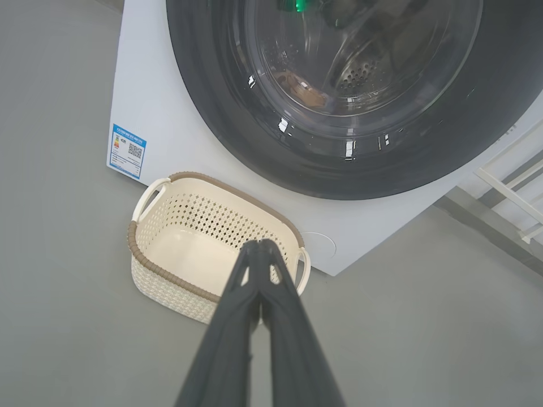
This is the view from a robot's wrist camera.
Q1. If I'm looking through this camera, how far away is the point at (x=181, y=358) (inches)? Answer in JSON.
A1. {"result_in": 16.5}

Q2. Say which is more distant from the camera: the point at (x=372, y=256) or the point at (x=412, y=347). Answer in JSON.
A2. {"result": "point at (x=372, y=256)"}

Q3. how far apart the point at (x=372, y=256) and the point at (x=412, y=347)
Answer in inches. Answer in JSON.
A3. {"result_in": 9.9}

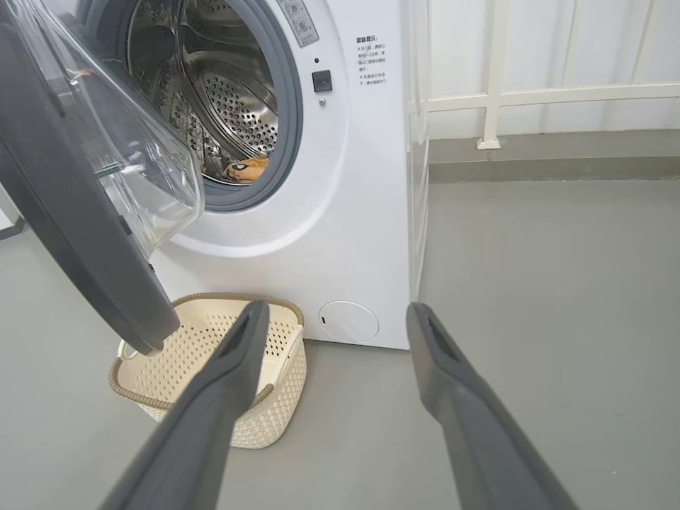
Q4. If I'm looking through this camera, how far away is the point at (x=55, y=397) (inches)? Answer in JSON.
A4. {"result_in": 25.0}

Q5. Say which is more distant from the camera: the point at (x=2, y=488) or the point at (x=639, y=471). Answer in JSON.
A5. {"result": "point at (x=2, y=488)"}

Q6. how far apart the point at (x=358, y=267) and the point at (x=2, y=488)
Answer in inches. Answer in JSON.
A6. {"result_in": 25.6}

